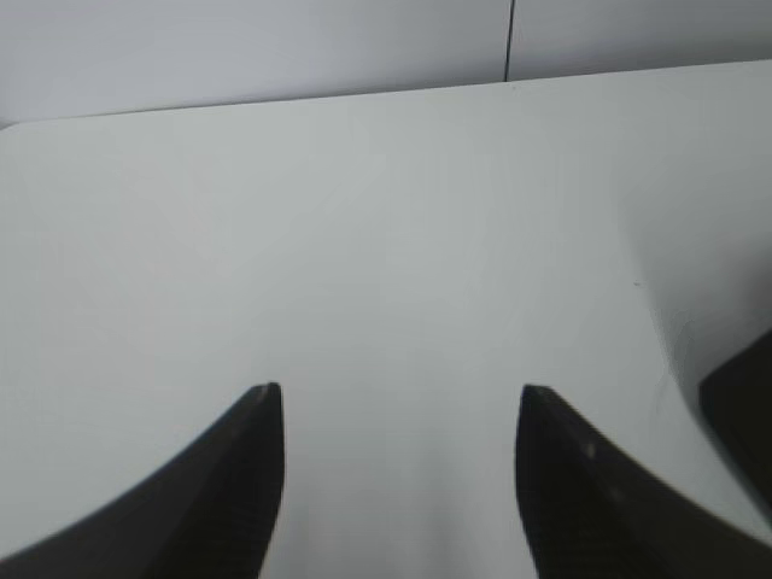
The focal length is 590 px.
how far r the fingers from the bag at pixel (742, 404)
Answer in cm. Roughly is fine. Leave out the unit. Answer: 19
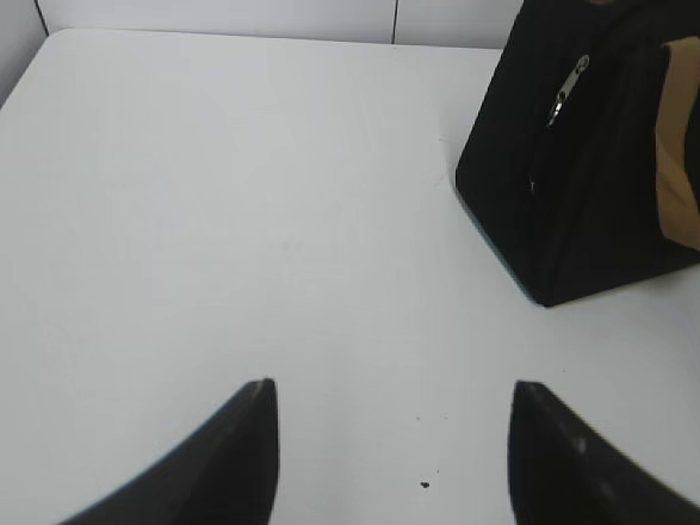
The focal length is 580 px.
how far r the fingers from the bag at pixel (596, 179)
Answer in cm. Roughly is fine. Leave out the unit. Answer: 29
